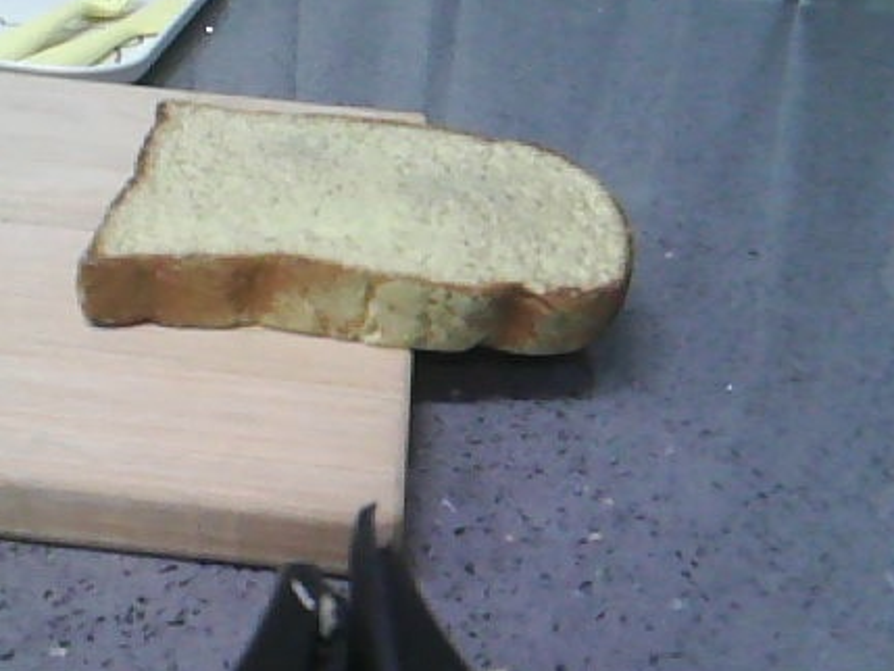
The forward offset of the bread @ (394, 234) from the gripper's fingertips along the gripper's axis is 16.8 centimeters.
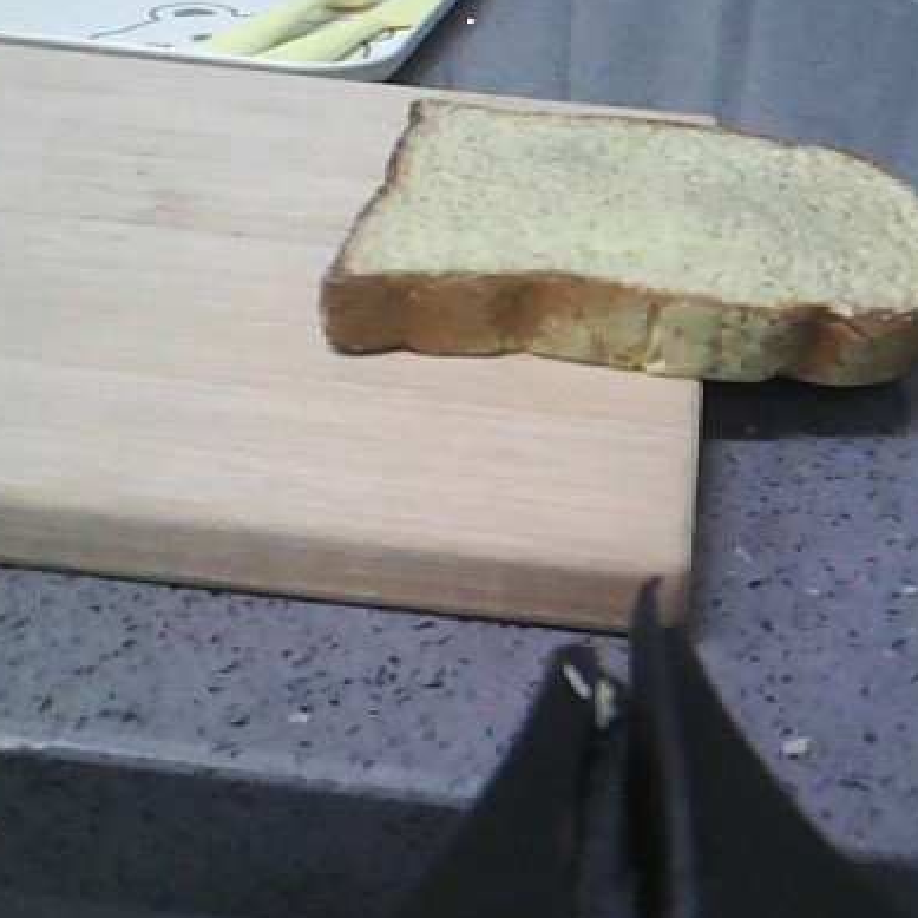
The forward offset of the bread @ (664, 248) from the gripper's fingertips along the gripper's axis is 16.7 centimeters.
